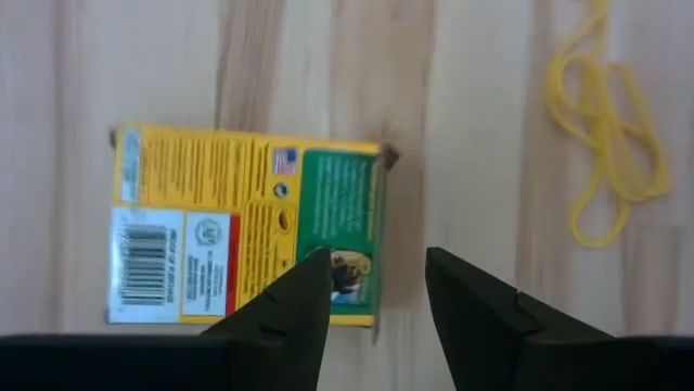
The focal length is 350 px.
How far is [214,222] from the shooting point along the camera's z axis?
12.9 centimetres

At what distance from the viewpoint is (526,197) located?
16.0 cm

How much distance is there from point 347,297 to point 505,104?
0.108 metres

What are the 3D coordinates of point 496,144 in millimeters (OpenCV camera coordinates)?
(65, -24, 156)

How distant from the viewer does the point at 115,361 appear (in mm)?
35

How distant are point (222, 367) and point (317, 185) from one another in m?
0.101

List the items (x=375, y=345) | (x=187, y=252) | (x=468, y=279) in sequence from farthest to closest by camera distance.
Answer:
1. (x=375, y=345)
2. (x=187, y=252)
3. (x=468, y=279)

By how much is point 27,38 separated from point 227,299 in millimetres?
119

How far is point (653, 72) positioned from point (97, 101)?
24.5 cm

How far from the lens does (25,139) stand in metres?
0.127

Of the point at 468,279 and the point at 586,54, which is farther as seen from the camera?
the point at 586,54

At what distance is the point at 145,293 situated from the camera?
12.7 cm

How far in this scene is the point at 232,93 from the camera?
0.138 m

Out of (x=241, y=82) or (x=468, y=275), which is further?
(x=241, y=82)

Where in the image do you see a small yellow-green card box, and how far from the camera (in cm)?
(248, 226), 13.1 cm

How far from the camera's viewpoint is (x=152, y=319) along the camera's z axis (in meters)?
0.128

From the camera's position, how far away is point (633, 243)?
0.170 m

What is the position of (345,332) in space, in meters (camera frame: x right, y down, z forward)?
(-0.002, 0.057, 0.149)
